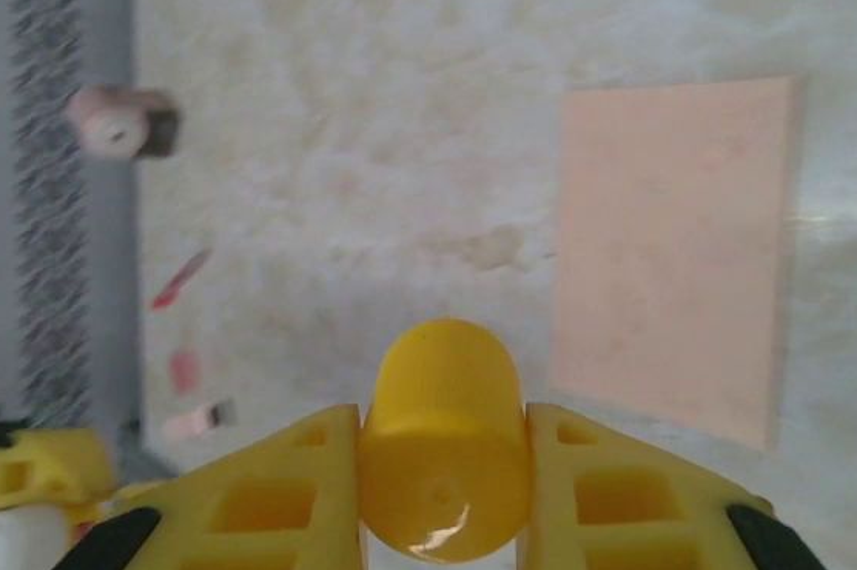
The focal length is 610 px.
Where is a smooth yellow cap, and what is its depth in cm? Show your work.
Pixel: (444, 439)
Opposite edges: (359, 441), (529, 441)
Size in the image = 529 - 359 = 170 px
Actual size ≈ 2.3 cm
Distance from the camera = focal length · actual size / size in the image = 610 · 2.3 / 170 = 8.3 cm
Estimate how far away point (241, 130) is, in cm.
54.5
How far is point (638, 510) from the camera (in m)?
0.072
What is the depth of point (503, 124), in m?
0.352
